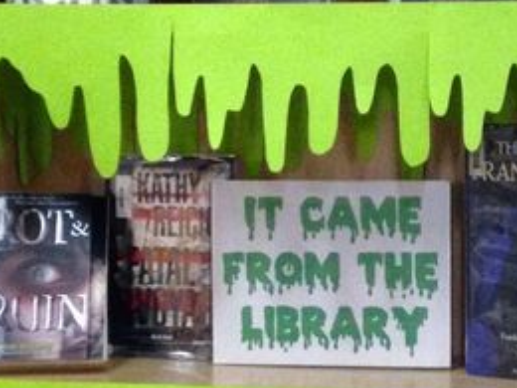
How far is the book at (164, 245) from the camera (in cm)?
164.3
